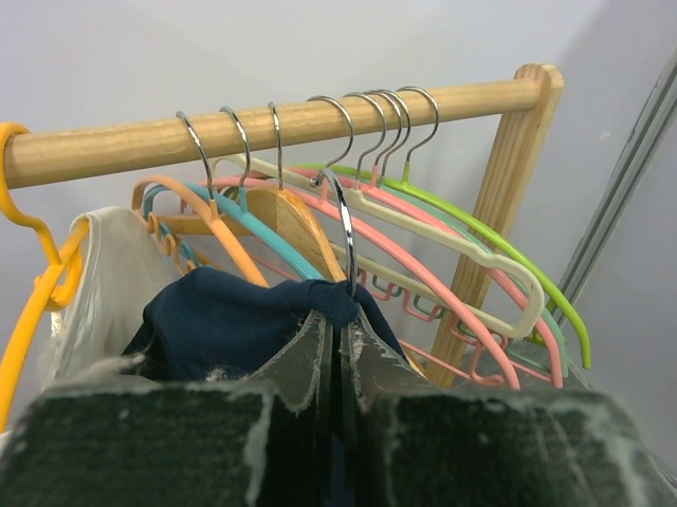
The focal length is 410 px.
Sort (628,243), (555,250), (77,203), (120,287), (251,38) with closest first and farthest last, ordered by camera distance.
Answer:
(120,287) < (251,38) < (77,203) < (628,243) < (555,250)

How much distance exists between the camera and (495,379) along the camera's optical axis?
0.33 metres

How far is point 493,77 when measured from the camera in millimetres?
521

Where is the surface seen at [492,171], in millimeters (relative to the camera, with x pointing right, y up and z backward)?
(160, 88, -445)

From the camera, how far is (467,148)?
22.32 inches

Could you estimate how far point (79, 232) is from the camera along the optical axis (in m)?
0.29

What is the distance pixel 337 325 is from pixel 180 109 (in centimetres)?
39.5

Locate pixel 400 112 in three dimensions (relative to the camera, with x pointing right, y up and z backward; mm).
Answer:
(41, 105, -308)

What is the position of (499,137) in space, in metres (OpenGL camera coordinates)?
(0.160, 0.119, -0.424)

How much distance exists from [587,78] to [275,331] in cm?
61.6

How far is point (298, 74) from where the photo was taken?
446 millimetres

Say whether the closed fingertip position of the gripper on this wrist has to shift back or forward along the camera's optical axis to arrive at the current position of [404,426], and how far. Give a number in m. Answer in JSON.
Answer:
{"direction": "back", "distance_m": 0.117}

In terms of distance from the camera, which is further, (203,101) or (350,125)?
(203,101)

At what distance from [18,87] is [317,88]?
0.938 feet

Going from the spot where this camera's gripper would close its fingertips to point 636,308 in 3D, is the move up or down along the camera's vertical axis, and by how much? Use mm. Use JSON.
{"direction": "down", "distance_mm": 81}

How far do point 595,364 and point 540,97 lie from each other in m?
0.67

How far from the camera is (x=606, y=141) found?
653mm

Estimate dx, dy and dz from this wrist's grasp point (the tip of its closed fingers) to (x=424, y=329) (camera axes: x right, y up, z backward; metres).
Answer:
(0.154, -0.126, -0.638)

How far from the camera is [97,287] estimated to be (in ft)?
0.98

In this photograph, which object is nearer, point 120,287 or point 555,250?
point 120,287

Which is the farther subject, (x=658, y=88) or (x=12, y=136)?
(x=658, y=88)

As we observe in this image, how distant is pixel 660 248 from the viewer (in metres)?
0.67

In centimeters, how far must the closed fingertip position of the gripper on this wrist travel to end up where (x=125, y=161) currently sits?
17.0

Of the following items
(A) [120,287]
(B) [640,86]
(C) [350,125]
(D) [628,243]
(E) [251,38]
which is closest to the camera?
(C) [350,125]

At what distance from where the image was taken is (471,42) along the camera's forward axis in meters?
0.48

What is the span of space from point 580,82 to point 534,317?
0.42m

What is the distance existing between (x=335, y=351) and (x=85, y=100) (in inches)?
16.81
